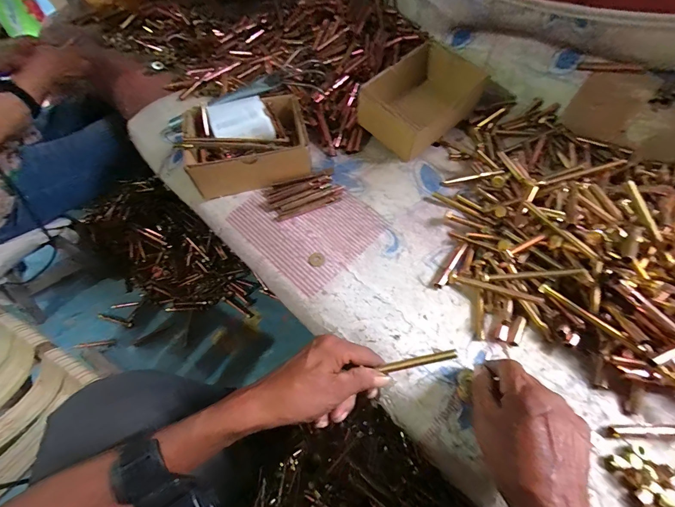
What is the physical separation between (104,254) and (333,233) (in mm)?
877

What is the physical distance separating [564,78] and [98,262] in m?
1.243

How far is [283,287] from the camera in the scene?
439mm

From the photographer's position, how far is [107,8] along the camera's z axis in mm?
925

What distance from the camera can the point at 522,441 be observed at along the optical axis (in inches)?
9.70

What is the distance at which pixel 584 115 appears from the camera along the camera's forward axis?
20.86 inches

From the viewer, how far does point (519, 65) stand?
624mm

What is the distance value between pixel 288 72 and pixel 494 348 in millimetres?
543

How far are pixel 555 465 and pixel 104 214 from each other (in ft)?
4.055

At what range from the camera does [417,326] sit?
0.390m

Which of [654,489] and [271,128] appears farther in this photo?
[271,128]

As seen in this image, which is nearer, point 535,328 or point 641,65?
point 535,328

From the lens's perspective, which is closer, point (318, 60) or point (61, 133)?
point (318, 60)

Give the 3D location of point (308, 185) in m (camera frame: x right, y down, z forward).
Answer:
(-0.046, -0.107, 0.499)

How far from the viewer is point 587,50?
0.506m

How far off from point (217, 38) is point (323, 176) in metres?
0.510

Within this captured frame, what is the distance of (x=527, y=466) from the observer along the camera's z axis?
0.239m

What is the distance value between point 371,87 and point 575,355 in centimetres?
48.7

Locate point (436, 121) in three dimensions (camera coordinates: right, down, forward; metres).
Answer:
(0.156, -0.209, 0.500)

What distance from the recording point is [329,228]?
1.563ft

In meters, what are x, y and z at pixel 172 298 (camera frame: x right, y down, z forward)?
(-0.496, 0.134, 0.951)

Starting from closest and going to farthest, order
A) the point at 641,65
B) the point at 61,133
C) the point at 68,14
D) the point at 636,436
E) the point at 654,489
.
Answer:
the point at 654,489 → the point at 636,436 → the point at 641,65 → the point at 61,133 → the point at 68,14

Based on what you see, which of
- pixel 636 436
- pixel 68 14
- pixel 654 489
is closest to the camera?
pixel 654 489
